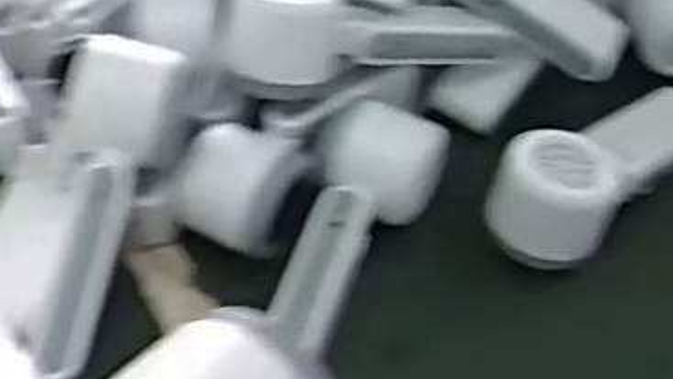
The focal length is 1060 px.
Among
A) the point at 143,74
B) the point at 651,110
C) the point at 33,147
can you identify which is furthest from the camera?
the point at 651,110

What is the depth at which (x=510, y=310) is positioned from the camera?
0.552 meters

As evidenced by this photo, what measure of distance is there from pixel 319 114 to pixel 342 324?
0.111 meters

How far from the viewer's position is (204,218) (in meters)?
0.530

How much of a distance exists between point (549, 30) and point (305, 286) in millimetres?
223

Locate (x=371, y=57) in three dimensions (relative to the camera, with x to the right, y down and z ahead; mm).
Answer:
(19, -72, 576)

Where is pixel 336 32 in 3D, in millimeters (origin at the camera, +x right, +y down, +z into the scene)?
(0, -85, 566)

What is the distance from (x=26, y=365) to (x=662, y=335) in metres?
0.306

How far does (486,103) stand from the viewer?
24.43 inches

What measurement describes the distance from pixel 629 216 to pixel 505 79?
0.118m

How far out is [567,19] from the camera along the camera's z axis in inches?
24.02

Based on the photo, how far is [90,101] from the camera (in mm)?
500

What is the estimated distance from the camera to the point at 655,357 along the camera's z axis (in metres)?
0.533

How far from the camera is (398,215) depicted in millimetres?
562

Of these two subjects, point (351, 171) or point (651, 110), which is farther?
point (651, 110)

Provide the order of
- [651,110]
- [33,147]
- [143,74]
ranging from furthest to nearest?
[651,110]
[33,147]
[143,74]

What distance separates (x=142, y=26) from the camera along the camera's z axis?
23.31 inches

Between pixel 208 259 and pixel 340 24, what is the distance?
143mm

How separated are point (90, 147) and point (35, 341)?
0.307 feet

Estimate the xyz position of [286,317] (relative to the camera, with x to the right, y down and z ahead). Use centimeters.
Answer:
(-2.3, 6.0, 49.5)

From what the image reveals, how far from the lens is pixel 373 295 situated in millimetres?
558

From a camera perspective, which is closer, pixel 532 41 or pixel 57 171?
pixel 57 171

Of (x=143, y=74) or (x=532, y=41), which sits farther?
(x=532, y=41)
